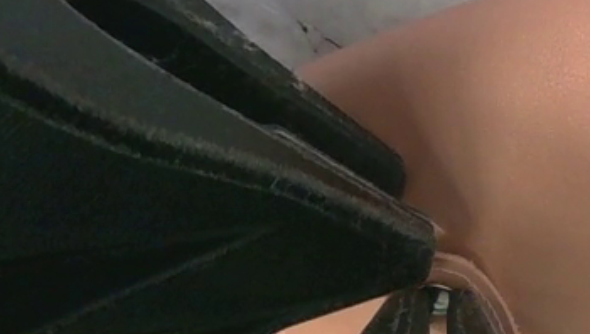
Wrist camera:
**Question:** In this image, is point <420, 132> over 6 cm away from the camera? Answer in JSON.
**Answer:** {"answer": true}

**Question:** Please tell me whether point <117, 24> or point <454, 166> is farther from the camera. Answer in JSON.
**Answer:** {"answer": "point <454, 166>"}

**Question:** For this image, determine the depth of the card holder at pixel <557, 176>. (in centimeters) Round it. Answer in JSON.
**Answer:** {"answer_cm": 12}

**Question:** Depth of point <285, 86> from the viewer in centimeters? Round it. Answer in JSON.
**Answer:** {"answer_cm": 12}

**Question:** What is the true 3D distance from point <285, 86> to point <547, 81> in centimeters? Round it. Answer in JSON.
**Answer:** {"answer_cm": 4}

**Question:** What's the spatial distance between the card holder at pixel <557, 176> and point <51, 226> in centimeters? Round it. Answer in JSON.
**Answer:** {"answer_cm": 8}

